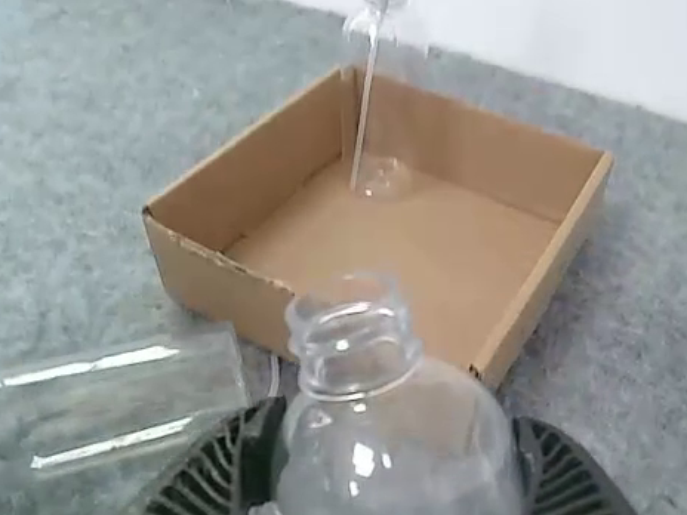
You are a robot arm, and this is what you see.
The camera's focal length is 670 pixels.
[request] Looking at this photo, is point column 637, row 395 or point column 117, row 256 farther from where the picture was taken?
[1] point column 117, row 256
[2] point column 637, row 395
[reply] 1
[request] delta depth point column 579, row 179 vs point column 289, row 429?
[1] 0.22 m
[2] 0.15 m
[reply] 1
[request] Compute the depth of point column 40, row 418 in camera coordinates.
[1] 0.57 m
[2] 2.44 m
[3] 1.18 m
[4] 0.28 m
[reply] 4
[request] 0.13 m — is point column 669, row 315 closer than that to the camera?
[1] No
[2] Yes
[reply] 1
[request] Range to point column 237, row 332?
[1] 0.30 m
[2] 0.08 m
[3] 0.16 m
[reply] 1
